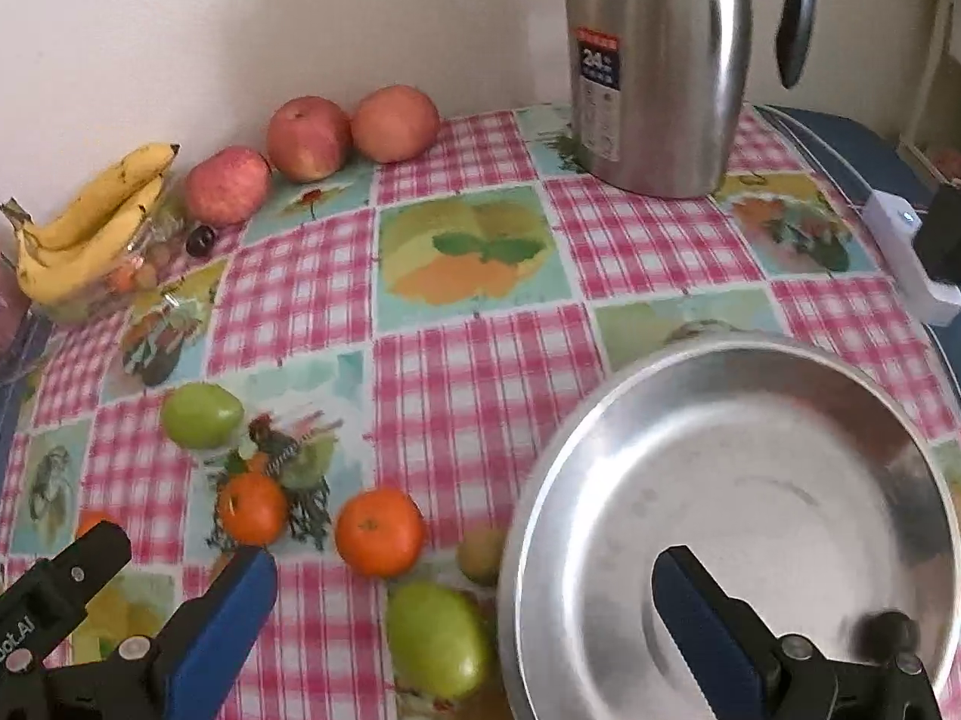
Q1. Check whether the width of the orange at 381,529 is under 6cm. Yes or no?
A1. yes

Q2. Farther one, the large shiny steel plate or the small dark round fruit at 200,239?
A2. I think the small dark round fruit.

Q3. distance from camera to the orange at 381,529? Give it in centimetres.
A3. 18.1cm from the camera.

